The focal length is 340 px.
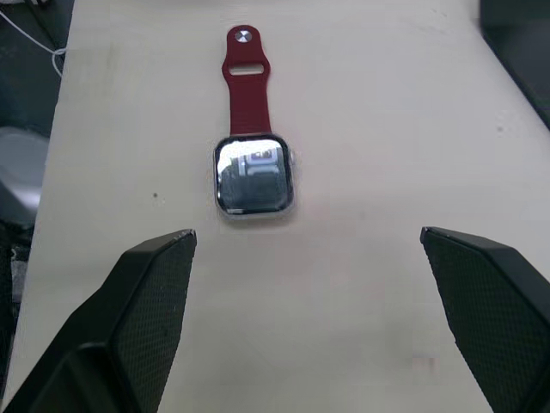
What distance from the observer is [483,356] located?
7.3 centimetres

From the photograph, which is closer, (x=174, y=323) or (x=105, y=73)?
(x=174, y=323)

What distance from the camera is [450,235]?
89 mm

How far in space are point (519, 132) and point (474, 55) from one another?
63mm

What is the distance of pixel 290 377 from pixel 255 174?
0.256 feet

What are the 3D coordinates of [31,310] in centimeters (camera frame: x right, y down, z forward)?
(-9.3, 4.1, 12.7)

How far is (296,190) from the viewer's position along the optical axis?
6.12 inches

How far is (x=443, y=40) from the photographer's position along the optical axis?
8.47 inches

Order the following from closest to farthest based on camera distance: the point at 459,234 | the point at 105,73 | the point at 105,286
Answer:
the point at 105,286, the point at 459,234, the point at 105,73

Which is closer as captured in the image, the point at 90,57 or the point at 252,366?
the point at 252,366

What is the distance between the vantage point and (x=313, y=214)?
14.9cm

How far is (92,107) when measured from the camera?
17.7 centimetres

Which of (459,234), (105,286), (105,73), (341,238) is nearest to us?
(105,286)

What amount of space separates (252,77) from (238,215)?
90 millimetres

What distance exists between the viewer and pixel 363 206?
151mm

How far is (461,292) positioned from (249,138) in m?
0.103

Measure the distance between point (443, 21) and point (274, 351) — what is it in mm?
236

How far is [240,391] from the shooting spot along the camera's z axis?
8.7 centimetres

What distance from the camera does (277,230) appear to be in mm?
145

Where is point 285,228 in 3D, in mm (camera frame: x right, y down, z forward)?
(4, 10, 146)

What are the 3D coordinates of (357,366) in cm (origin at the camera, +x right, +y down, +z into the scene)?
(2.5, 5.0, 10.3)

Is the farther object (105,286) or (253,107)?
(253,107)

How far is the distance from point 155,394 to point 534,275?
0.080 metres
